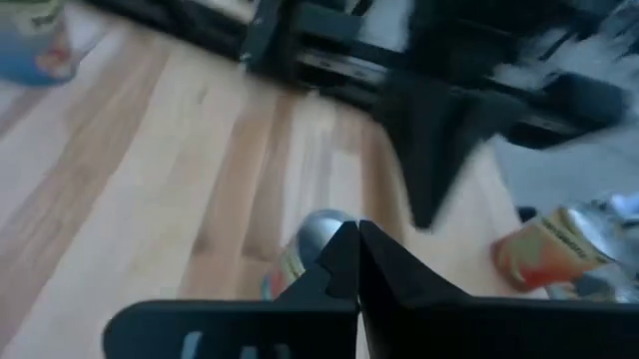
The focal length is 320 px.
> What's the range from the camera to the spot at (x=175, y=161) in centimetres? Don't use digits.
thirty-three centimetres
> The spot at (x=463, y=137) is how far from the camera in centimetres? Don't use digits.
sixteen centimetres
> Is the spot at (x=287, y=108) out past 82 centimetres from the camera?
no
> What's the distance from my viewpoint to the spot at (x=245, y=290) in centimetres? Don't use digits.
twenty-eight centimetres
> How far away from the viewer does the spot at (x=42, y=287) sit in centimetres? Don't use digits.
twenty-two centimetres
> What's the depth to the spot at (x=141, y=248) in centimetres? Don't use digits.
twenty-six centimetres
